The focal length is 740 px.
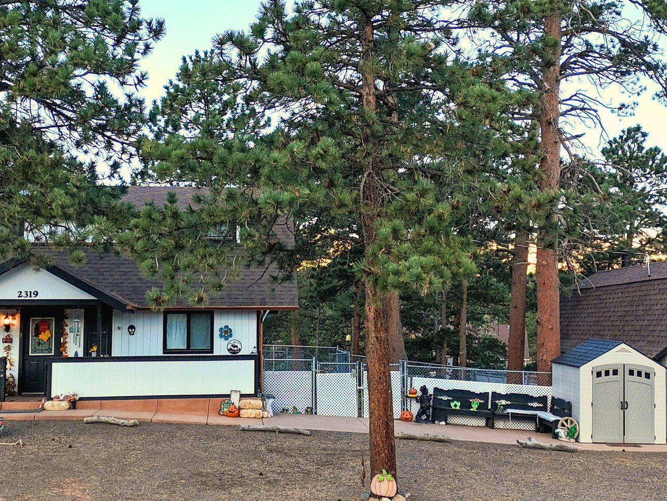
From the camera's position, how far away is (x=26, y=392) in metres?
19.4

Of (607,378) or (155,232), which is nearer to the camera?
(155,232)

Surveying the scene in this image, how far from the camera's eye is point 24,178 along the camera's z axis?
12.9 m

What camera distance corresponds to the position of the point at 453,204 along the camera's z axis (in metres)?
10.9

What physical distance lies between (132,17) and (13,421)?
8.92 metres

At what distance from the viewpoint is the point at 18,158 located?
505 inches

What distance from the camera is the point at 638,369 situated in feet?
57.6

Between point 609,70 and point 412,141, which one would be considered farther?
point 609,70

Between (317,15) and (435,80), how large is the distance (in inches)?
83.2

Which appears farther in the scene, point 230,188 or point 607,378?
point 607,378

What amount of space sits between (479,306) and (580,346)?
13621 millimetres

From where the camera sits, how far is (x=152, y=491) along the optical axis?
430 inches

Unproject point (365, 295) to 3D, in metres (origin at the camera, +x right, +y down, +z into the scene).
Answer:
(0.52, 0.74, 12.14)

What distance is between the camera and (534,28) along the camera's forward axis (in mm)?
19729

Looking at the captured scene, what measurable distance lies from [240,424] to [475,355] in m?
18.7

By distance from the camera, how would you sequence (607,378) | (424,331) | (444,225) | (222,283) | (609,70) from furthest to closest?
1. (424,331)
2. (609,70)
3. (607,378)
4. (222,283)
5. (444,225)

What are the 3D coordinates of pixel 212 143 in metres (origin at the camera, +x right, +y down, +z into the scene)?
(-1.75, -1.54, 10.56)

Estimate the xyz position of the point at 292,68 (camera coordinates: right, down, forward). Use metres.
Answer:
(-0.58, -2.58, 10.42)

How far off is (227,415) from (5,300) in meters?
6.30

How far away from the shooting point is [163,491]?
10.9 meters

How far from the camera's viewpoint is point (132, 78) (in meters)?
14.2

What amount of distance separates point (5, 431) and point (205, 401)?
516 cm

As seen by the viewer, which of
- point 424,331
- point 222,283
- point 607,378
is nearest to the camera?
point 222,283
